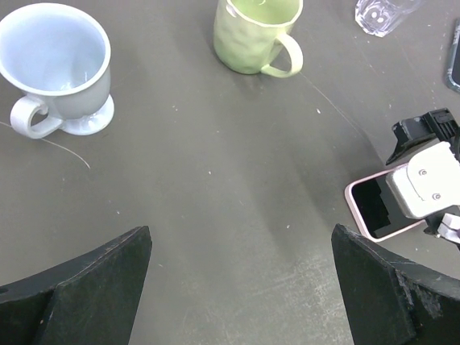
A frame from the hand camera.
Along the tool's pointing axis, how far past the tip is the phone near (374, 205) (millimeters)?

151 mm.

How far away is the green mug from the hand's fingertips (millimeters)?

253 mm.

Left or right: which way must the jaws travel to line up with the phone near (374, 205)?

Right.

